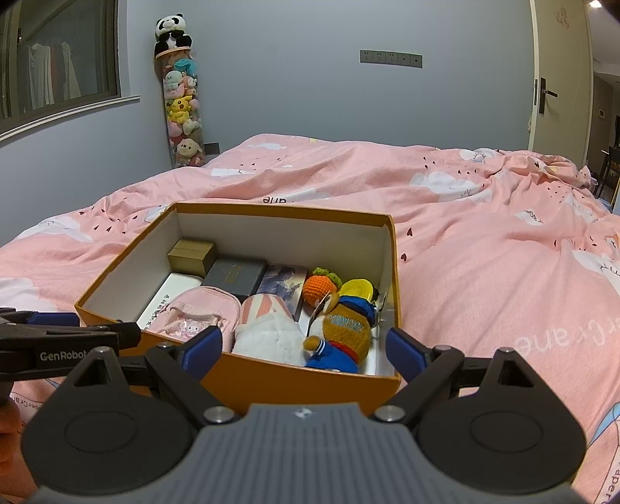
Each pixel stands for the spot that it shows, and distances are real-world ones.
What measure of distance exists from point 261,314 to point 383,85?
1821mm

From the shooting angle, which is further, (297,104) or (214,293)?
(297,104)

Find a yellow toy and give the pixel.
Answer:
(356, 290)

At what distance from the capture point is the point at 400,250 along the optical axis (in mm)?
444

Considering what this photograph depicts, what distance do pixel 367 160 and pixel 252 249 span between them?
0.396m

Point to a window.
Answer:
[57, 66]

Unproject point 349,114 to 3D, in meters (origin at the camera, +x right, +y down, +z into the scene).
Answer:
(0.299, -0.972, 1.706)

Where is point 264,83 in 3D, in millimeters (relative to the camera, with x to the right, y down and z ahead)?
(-256, -1200, 1666)

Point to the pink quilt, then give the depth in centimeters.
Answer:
(503, 271), 25.1 centimeters

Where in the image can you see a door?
(562, 81)

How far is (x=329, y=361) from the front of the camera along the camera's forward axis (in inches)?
10.10

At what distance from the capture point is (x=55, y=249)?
1.103ft

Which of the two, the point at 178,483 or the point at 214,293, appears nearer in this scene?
the point at 178,483

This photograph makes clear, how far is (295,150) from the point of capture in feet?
3.179

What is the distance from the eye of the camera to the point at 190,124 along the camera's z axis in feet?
5.670

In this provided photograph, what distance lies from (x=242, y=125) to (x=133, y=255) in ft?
5.979

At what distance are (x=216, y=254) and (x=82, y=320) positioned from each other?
0.705ft

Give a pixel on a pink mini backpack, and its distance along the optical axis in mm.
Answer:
(193, 316), 296 mm

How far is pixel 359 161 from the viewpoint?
2.129 ft

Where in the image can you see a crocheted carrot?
(318, 287)

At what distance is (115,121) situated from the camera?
51.94 inches

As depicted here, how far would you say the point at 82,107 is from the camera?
1.073 m

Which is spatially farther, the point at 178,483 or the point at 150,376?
the point at 150,376
